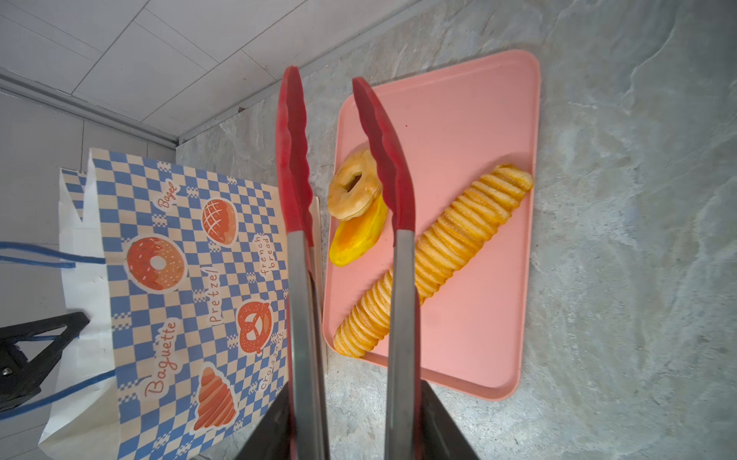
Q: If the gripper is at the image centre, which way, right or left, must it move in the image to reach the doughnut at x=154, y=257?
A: left
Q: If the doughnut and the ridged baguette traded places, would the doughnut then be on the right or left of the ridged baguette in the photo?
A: right
